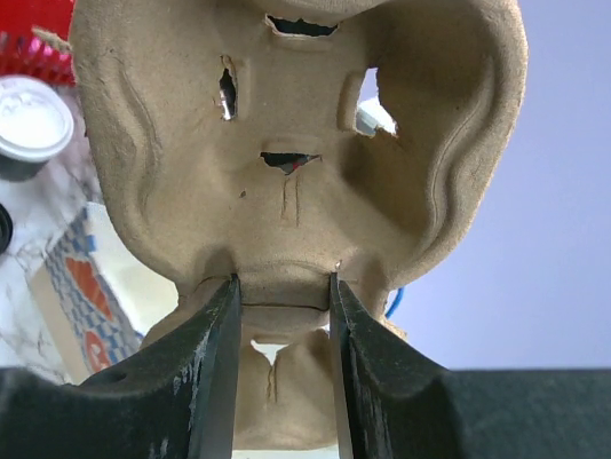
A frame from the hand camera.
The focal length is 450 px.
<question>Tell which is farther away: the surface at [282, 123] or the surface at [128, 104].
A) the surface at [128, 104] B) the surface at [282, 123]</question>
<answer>B) the surface at [282, 123]</answer>
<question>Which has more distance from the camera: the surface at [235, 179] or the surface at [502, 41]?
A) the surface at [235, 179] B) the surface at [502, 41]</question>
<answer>A) the surface at [235, 179]</answer>
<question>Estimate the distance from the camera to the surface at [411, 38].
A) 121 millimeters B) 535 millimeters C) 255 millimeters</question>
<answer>A) 121 millimeters</answer>
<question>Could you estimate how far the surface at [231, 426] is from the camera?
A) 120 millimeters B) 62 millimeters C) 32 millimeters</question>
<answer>A) 120 millimeters</answer>
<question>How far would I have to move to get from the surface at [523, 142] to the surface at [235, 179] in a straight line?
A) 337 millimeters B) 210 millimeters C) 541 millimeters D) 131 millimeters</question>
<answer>C) 541 millimeters</answer>
